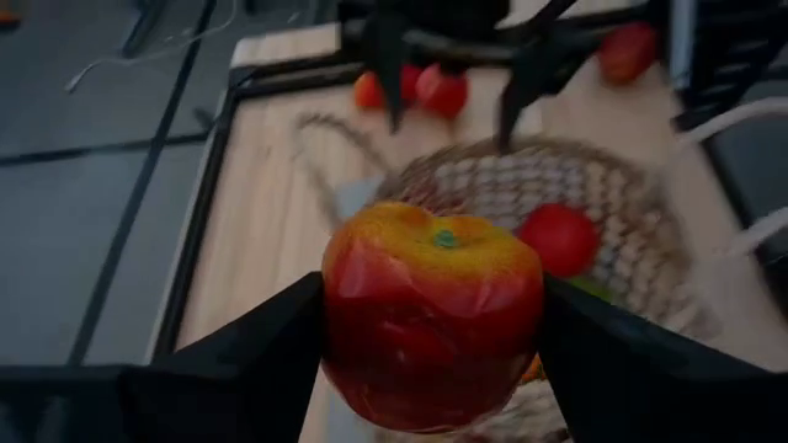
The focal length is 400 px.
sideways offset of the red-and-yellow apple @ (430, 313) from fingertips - left by 0.3 cm
